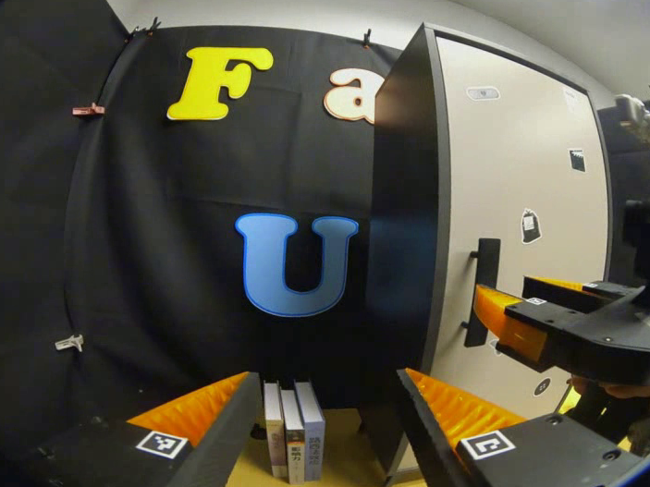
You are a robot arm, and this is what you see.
Between the surface at column 317, row 429 and the surface at column 353, row 144, the one more in the foreground is the surface at column 317, row 429.
The surface at column 205, row 284 is at a depth of 71 centimetres.
The surface at column 362, row 163 lies at roughly 79 centimetres from the camera.
The depth offset of the surface at column 177, row 222 relative to the surface at column 447, row 113 is 38 centimetres.
The z-distance from the camera to the surface at column 378, row 327 is 53 centimetres.
The surface at column 447, row 113 and the surface at column 205, row 284 are 68 centimetres apart.
